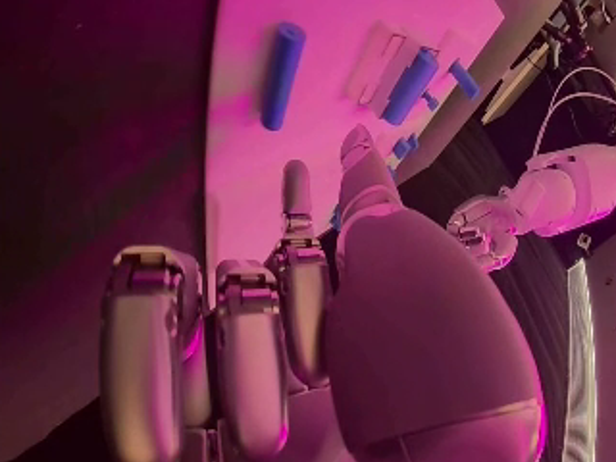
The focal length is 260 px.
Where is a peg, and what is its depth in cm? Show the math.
Location: (285, 77)
Edges: (267, 127), (294, 23)
Span in the image = sqrt((294 - 267)^2 + (127 - 23)^2) = 107 px
Real span ≈ 4.8 cm
Depth = focal length * real span / span in the image = 260 * 4.8 / 107 = 11.7 cm
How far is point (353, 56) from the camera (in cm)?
16.4
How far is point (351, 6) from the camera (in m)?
0.128
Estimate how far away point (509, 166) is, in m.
2.505
